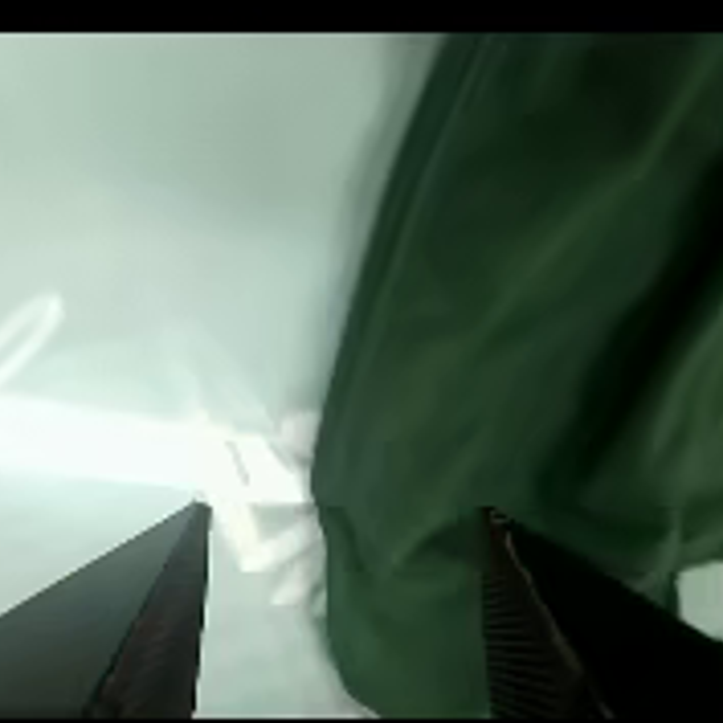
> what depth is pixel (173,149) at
It's roughly 7.6in from the lens.
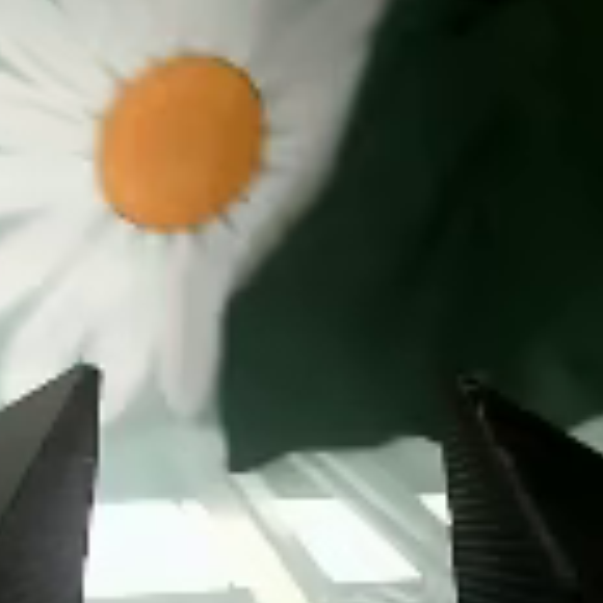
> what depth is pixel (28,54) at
It's roughly 9.1in from the lens.
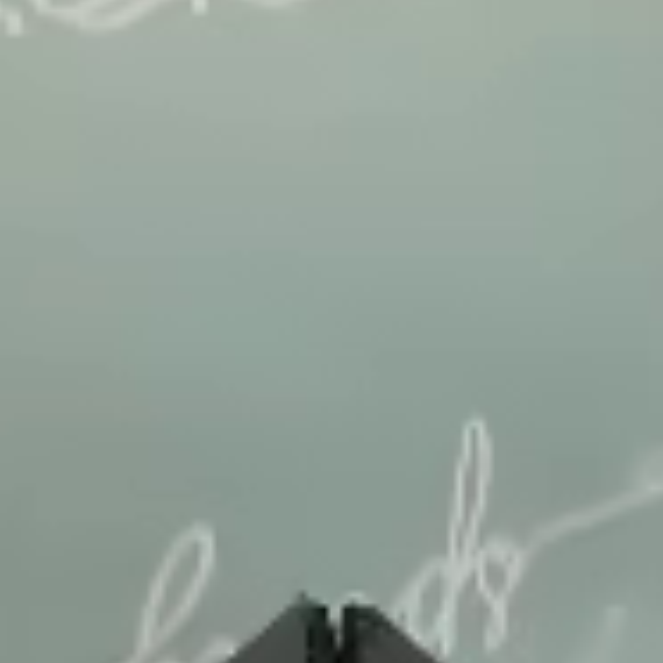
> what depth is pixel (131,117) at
It's roughly 11.8in from the lens.
